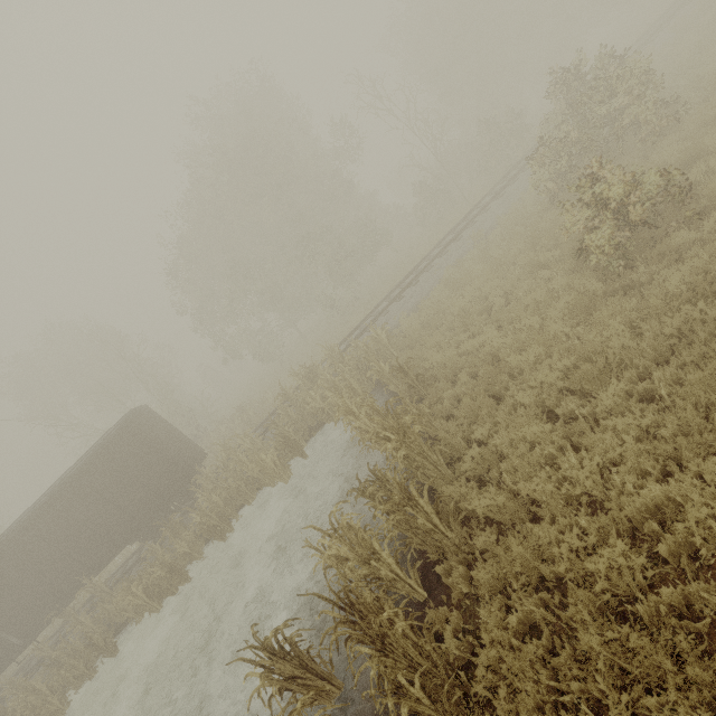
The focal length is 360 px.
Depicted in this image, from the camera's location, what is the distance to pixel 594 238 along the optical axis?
743 centimetres

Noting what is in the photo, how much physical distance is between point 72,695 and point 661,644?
19.6m

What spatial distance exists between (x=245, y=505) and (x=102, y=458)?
6138mm

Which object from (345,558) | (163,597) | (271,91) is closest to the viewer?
(345,558)

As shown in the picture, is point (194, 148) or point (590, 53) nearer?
point (194, 148)

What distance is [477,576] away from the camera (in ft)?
15.8

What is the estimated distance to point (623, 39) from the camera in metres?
26.0

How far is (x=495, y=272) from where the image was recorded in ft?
40.2

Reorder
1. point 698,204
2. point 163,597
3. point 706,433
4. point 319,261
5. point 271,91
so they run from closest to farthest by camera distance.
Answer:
point 706,433
point 698,204
point 163,597
point 319,261
point 271,91

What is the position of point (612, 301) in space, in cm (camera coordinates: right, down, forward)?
(505, -112, 711)

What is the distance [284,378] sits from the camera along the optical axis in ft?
83.7

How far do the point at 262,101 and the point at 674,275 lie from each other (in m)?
30.8

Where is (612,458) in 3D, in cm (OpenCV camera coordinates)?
(345, 136, 486)

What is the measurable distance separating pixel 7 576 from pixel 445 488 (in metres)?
18.5

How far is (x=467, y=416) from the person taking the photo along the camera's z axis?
7.48 metres

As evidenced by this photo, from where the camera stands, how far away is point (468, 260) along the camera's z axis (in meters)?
15.2

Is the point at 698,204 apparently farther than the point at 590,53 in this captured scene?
No

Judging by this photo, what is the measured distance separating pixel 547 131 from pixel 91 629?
26683 millimetres

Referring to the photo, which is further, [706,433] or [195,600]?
[195,600]

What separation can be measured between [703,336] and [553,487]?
2992mm

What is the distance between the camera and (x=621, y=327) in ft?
20.1

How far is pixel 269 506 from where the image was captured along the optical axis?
12844 millimetres

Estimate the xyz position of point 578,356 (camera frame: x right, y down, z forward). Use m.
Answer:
(3.98, -0.03, 6.45)
